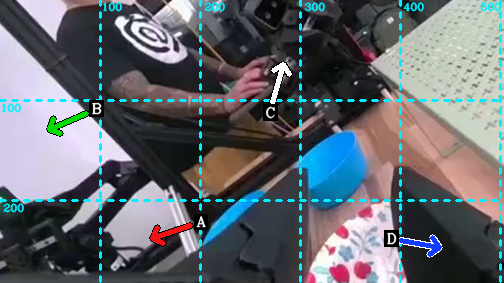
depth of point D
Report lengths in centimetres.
7.1 centimeters
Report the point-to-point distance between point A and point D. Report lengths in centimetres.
103.9 centimeters
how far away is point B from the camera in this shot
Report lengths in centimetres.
187.1 centimeters
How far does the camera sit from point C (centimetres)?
58.6 centimeters
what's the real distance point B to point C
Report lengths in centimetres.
155.4 centimeters
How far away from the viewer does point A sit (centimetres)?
105.4 centimeters
